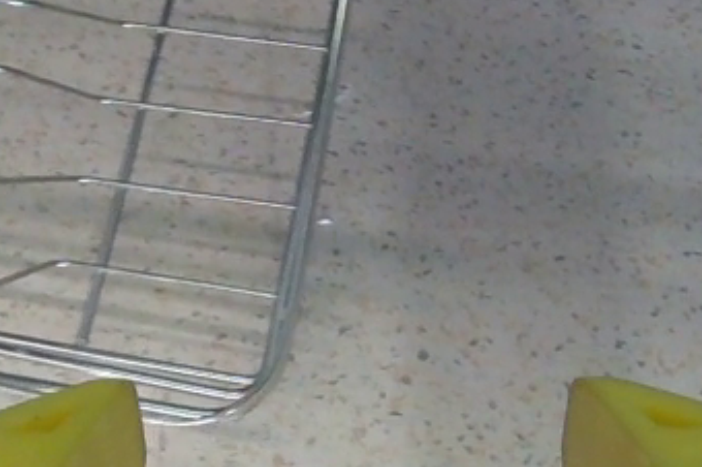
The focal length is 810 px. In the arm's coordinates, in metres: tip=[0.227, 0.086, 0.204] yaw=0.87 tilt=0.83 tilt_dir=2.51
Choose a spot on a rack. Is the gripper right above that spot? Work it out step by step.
Rack: at (9, 71)
Where the gripper would land: (394, 426)
Error right in the picture ≈ -0.154 m
Error up in the picture ≈ 0.137 m
Picture right, in the arm's axes = (cos(yaw), sin(yaw)) = (cos(0.87), sin(0.87)) = (0.645, 0.764)
Picture up, in the arm's axes = (-sin(yaw), cos(yaw)) = (-0.764, 0.645)
Move = error right · picture right + error up · picture up = -0.154 · (0.645, 0.764) + 0.137 · (-0.764, 0.645) = (-0.204, -0.029) m
New position = tip + move = (0.227, 0.086) + (-0.204, -0.029) = (0.023, 0.057) m
Distance to move = √((-0.204)² + (-0.029)²) = 0.206 m
Lined up (within 0.02 m)? 0.206 ≥ 0.02, so no
